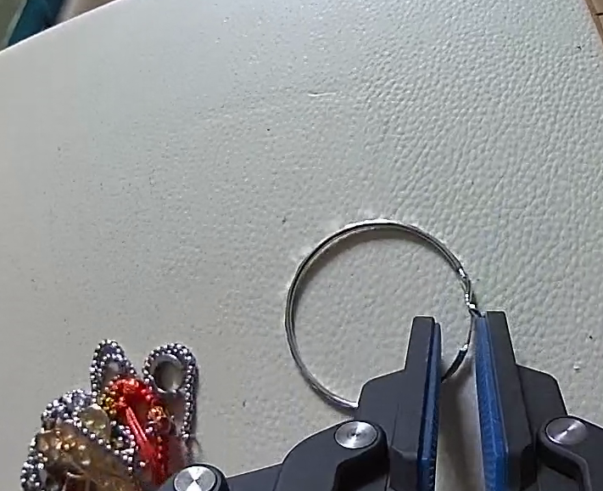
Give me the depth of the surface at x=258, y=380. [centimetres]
13.9 cm

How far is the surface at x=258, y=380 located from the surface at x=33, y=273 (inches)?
4.0 in

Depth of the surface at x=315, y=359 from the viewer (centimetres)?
13.5 cm

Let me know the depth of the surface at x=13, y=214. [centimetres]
19.4 cm

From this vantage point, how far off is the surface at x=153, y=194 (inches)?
6.7 in

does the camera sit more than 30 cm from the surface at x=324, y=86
no

